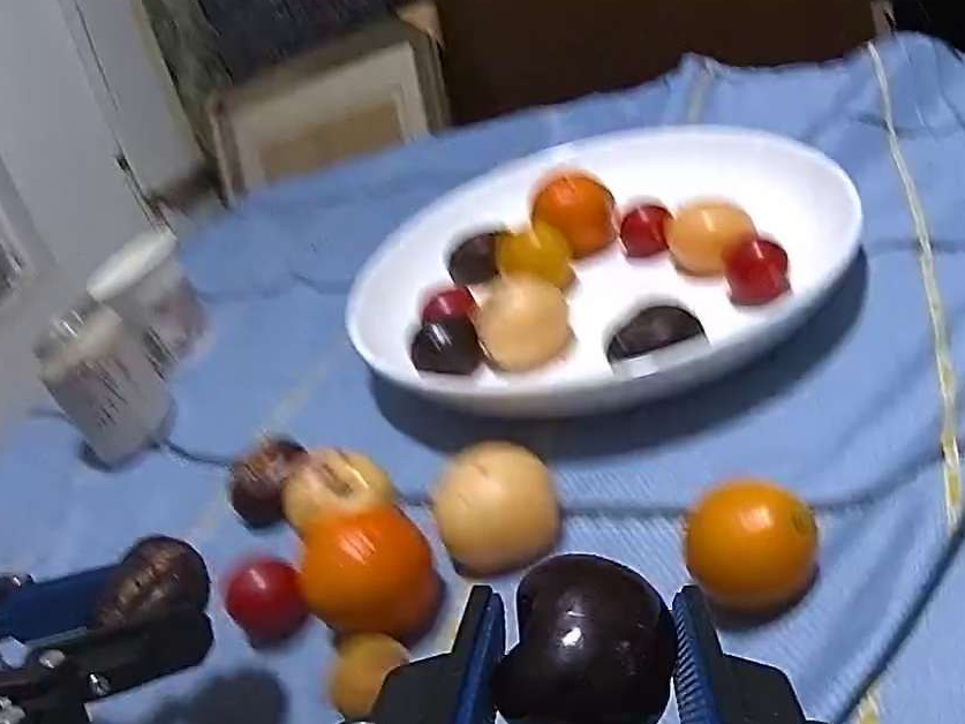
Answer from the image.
Which one is less deep in the scene, the orange fruit or the dark plum?
Options: the dark plum | the orange fruit
the dark plum
I'm wondering whether the orange fruit is less wide than 3.4 inches.
Options: No | Yes
Yes
